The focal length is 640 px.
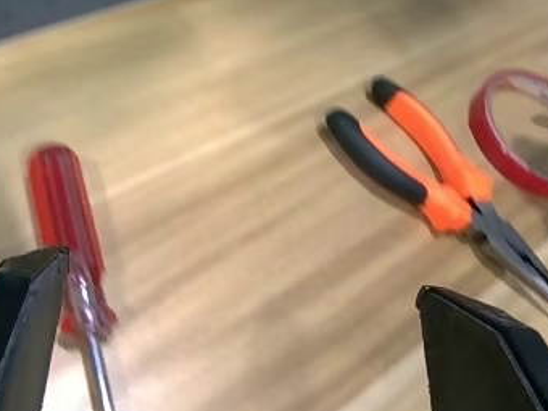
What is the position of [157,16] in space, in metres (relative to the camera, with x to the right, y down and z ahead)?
(-0.065, -0.104, 0.354)

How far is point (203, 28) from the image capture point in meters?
0.358

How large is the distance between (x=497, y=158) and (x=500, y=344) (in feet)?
0.907

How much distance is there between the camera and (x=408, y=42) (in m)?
0.392

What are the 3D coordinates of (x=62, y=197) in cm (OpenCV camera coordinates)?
(-9.2, -0.3, 26.8)

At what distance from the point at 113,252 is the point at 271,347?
0.080 m

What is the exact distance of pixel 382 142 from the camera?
341 millimetres

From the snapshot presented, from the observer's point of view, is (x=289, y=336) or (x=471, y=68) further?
(x=471, y=68)

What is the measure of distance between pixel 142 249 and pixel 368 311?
0.342 feet

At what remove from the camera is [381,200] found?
1.061 feet

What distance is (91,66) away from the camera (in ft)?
1.060

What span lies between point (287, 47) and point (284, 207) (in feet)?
0.351

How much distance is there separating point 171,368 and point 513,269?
0.571ft

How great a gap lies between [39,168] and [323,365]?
15.1cm

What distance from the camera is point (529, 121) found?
1.253ft

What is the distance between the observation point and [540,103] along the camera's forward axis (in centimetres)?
39.3

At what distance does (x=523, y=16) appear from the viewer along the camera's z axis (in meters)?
0.432

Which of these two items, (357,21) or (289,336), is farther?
(357,21)

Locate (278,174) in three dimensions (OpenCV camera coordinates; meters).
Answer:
(0.001, -0.014, 0.316)

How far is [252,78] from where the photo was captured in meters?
0.347
